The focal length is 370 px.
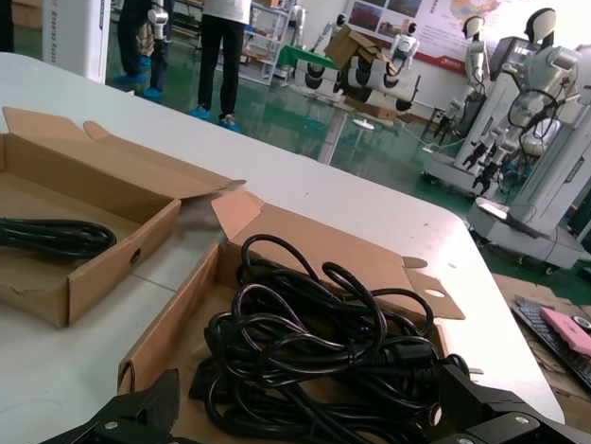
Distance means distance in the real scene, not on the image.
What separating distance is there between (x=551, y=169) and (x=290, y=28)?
10.700 ft

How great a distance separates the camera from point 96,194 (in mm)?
445

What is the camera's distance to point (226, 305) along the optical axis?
0.384 meters

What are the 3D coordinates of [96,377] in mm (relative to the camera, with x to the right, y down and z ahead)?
(-150, 117, 276)

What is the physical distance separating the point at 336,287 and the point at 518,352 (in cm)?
25.7

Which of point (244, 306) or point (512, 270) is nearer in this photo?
point (244, 306)

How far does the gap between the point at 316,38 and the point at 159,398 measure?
15.871 ft

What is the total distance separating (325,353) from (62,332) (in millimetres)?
215

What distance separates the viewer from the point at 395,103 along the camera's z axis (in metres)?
1.622

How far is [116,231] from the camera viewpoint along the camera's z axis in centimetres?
42.4

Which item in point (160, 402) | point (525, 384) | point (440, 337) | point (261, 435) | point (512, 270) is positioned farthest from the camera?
point (512, 270)

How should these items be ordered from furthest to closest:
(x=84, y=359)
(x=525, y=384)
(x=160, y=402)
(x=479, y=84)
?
(x=479, y=84), (x=525, y=384), (x=84, y=359), (x=160, y=402)

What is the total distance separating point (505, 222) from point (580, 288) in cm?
76.6

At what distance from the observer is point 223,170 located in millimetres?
657

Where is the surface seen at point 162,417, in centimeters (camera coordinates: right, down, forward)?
(-4.6, 6.7, 12.7)

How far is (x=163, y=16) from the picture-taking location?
6.894 ft

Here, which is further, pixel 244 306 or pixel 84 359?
pixel 244 306

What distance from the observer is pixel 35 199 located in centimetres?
42.9

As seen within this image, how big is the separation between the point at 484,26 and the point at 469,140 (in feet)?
7.052

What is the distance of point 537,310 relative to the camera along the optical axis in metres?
1.009

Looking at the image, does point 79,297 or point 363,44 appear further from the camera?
point 363,44

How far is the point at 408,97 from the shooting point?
161.2cm

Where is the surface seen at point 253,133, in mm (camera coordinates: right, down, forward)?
(-321, -677, 2860)
